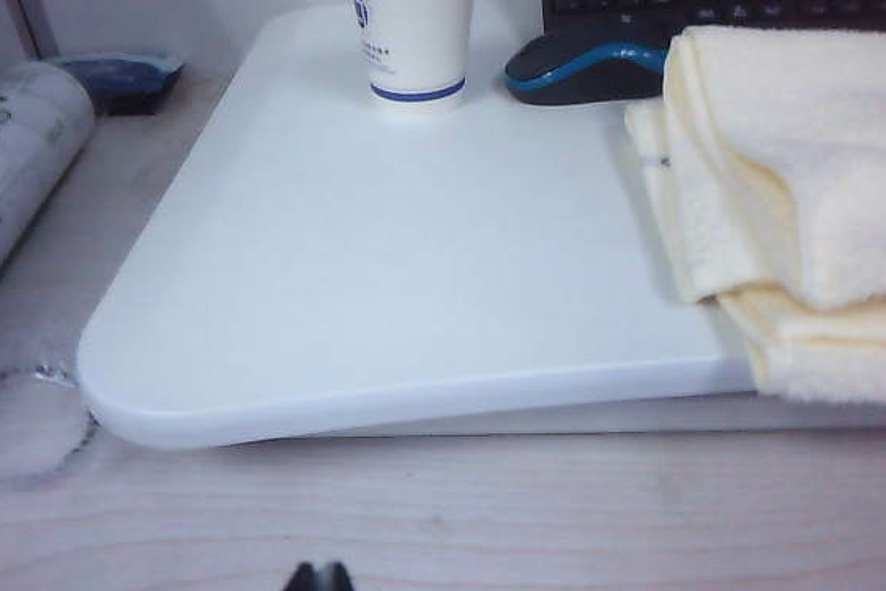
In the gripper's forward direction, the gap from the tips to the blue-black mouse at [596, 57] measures 334 millimetres.
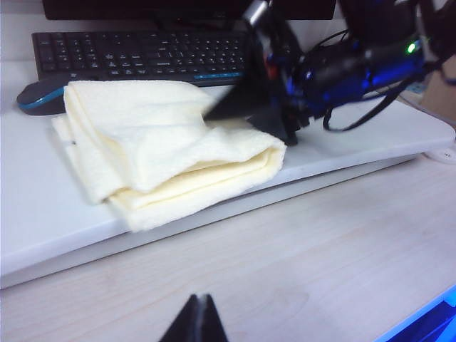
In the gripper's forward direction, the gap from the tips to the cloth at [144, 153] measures 174 millimetres.
